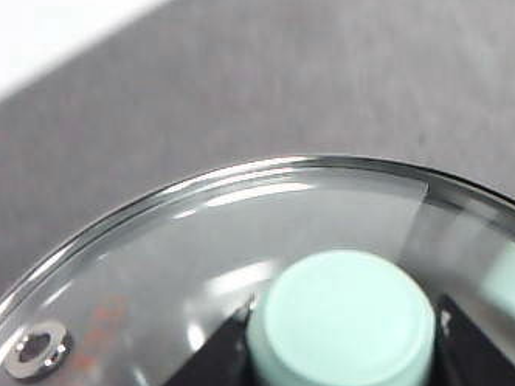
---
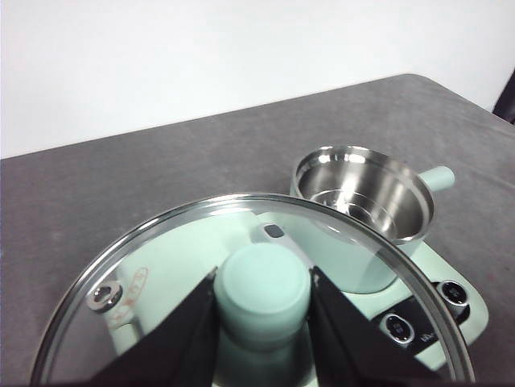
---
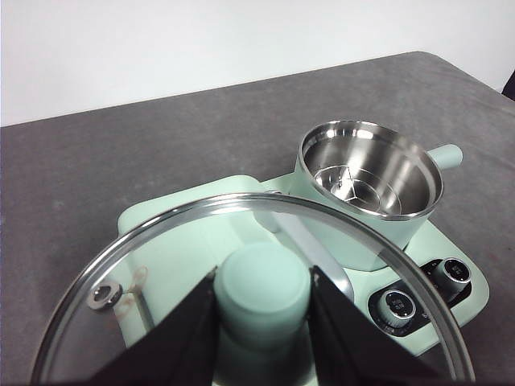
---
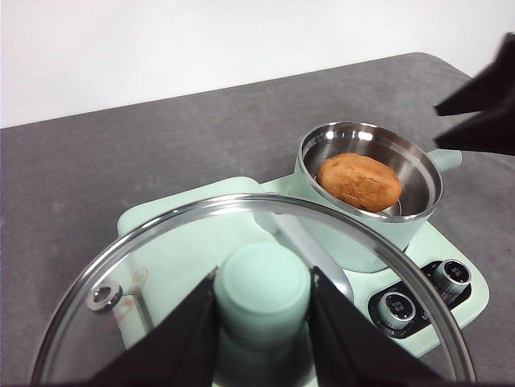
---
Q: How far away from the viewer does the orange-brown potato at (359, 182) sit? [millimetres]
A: 394 millimetres
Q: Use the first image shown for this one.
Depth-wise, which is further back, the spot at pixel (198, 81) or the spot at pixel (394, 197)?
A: The spot at pixel (198, 81)
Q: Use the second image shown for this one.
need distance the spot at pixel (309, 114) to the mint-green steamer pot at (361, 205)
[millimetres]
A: 364 millimetres
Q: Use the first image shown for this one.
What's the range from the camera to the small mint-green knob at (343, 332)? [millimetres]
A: 107 millimetres
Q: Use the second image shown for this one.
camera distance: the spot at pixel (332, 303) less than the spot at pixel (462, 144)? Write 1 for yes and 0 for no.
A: 1
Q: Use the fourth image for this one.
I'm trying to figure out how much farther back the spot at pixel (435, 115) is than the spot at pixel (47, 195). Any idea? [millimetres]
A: 274 millimetres
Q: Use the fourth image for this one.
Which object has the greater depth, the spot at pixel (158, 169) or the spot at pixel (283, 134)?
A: The spot at pixel (283, 134)
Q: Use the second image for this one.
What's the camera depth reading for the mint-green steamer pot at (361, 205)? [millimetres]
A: 475 millimetres
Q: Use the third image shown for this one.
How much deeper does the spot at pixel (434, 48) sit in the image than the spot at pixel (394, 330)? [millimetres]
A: 663 millimetres
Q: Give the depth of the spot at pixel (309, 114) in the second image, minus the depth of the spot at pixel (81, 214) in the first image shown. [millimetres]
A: 338 millimetres
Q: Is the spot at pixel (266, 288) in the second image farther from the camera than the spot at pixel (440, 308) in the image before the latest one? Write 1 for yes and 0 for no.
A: 0
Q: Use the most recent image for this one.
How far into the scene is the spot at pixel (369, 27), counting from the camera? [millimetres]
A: 832 millimetres
